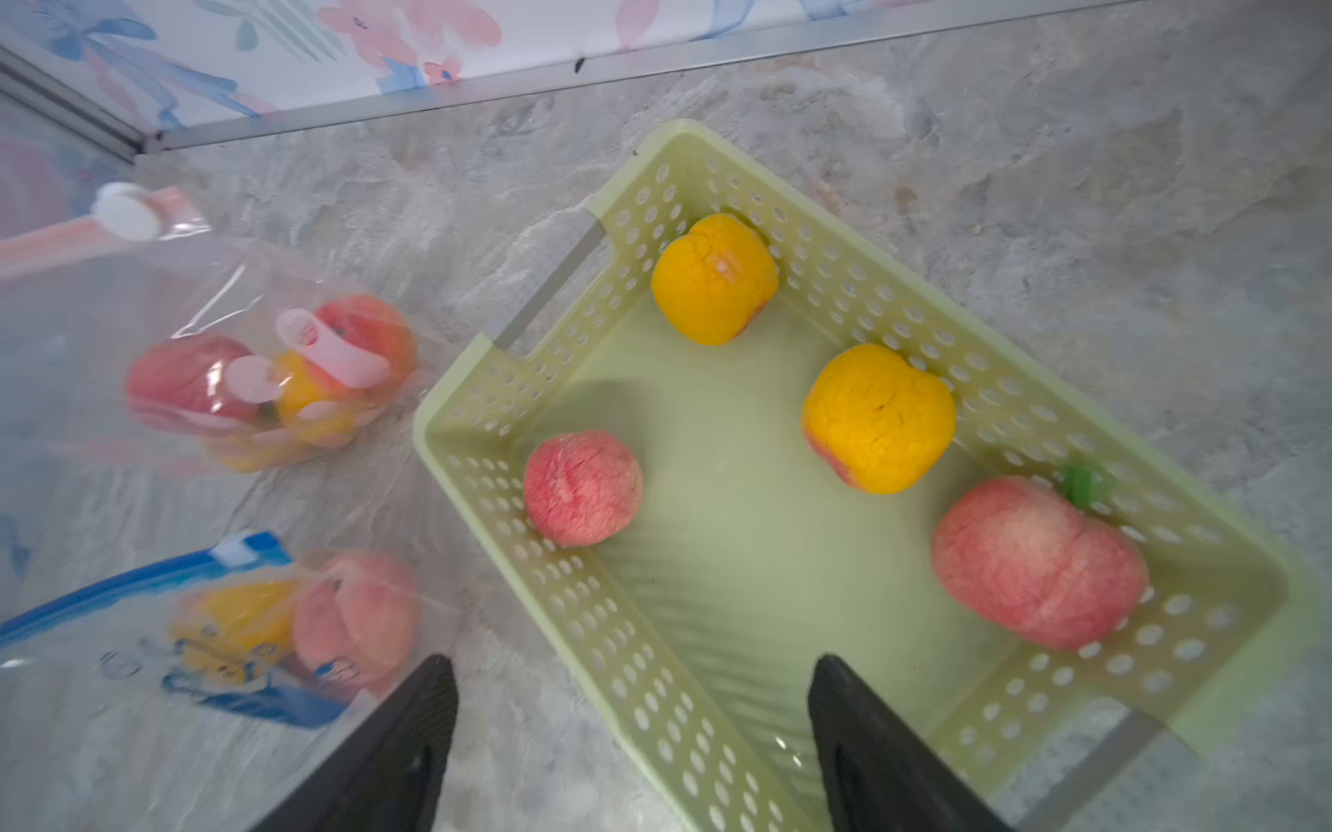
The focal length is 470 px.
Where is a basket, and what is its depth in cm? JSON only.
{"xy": [765, 567], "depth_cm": 27.3}
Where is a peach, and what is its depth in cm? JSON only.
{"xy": [1034, 564], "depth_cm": 19.4}
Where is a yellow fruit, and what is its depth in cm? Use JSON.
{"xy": [714, 279], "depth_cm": 24.8}
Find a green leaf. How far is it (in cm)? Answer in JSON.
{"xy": [247, 39], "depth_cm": 40.4}
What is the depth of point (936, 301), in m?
0.201
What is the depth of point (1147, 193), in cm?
25.9
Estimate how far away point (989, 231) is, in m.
0.273
